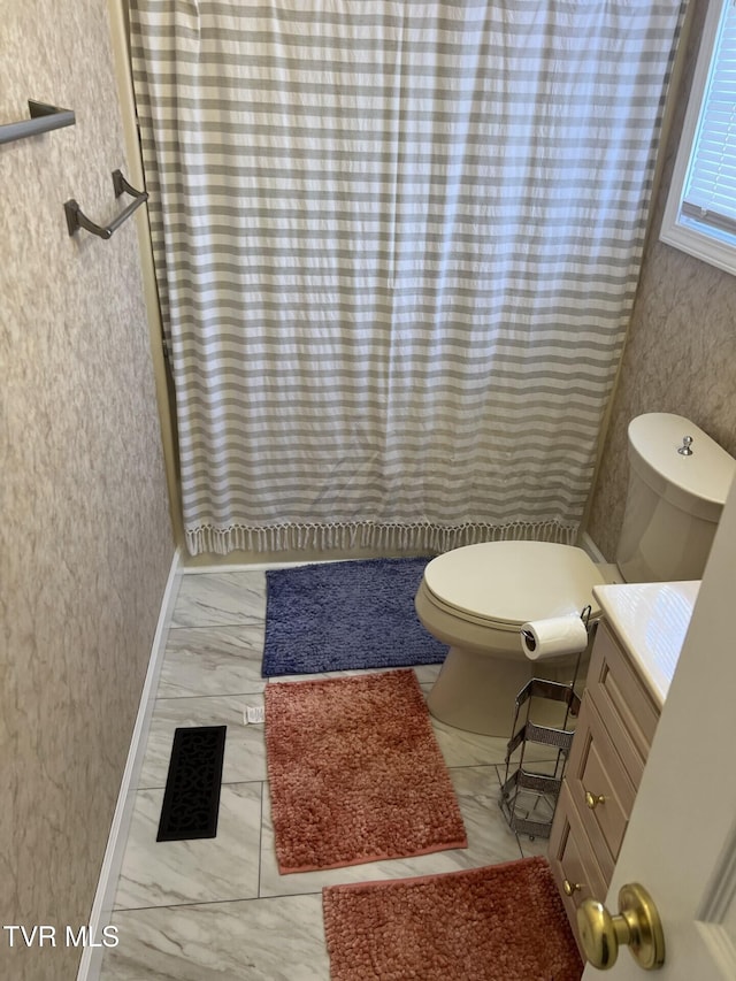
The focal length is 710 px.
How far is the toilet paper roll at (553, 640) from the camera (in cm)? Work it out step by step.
Opposite edges: (521, 645), (587, 632)
Physical size: about 14.4 cm
Size in the image = sqrt((587 - 521)^2 + (645 - 632)^2) = 67 px
Distance from the camera = focal length * physical size / size in the image = 710 * 14.4 / 67 = 152.6 cm
